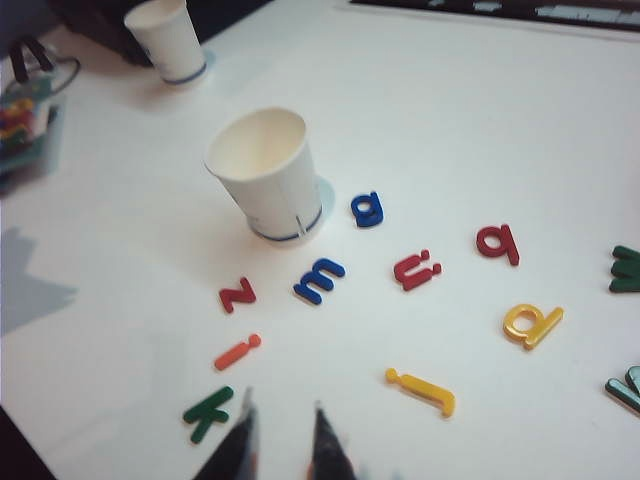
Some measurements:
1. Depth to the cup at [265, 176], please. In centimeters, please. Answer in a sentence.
From where the picture was taken, the cup at [265, 176] is about 27.7 centimeters away.
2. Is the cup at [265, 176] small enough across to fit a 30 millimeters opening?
no
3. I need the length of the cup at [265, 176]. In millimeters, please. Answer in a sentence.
Physically, the cup at [265, 176] is about 93 millimeters in length.
